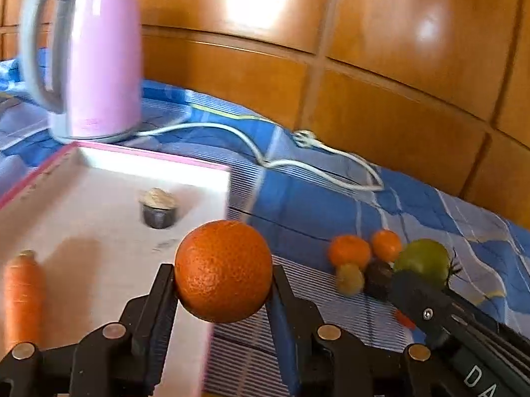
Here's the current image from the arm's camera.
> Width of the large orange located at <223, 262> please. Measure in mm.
34 millimetres.
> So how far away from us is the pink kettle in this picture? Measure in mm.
362 millimetres.
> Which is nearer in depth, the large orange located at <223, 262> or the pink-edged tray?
The large orange.
